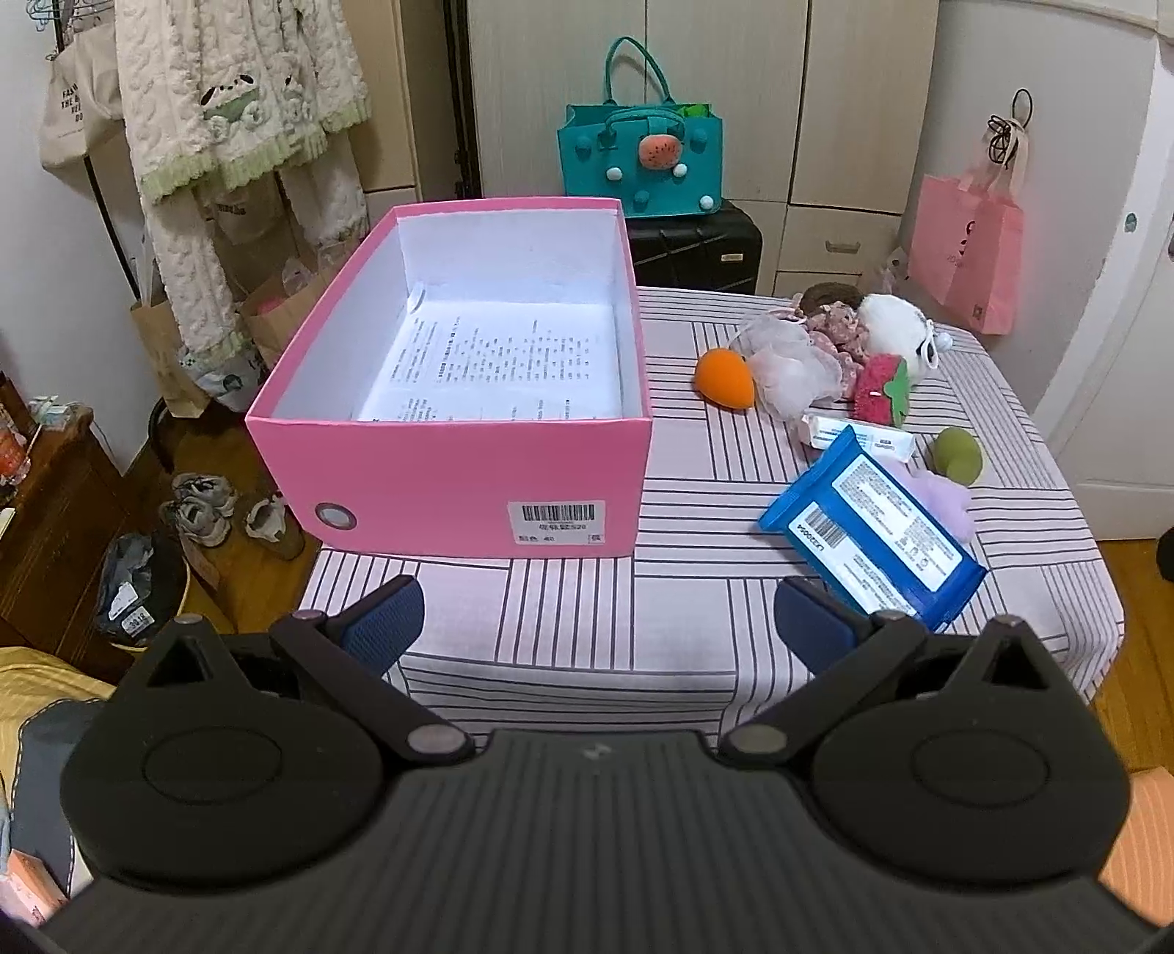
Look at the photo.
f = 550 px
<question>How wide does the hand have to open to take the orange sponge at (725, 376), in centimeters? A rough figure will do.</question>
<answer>5cm.</answer>
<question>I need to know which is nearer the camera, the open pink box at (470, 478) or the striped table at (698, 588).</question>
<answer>The open pink box.</answer>
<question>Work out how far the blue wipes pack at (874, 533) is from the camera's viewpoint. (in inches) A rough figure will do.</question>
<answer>11in.</answer>
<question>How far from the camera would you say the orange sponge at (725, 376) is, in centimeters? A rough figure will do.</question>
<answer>39cm.</answer>
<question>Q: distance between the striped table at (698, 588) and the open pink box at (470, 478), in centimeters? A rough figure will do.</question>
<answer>14cm.</answer>
